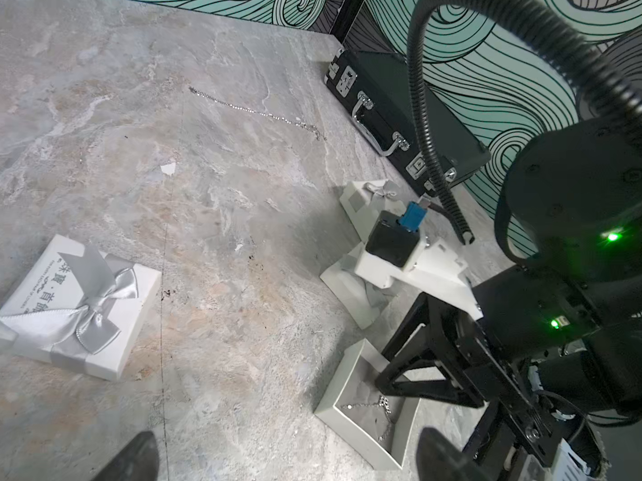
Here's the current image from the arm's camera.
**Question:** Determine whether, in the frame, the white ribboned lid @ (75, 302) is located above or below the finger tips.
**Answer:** Above.

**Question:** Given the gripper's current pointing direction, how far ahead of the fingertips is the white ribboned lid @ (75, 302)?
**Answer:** 10.3 centimetres.

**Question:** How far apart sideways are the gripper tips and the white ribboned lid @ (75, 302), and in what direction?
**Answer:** 13.7 centimetres left.

